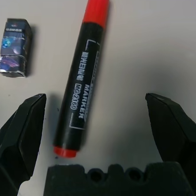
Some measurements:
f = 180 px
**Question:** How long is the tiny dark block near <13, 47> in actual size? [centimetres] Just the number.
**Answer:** 4.5

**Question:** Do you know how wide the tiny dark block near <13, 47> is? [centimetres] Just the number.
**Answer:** 2.1

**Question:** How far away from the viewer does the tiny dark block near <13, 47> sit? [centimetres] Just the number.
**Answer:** 12.8

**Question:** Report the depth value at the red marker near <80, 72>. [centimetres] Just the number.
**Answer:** 12.2

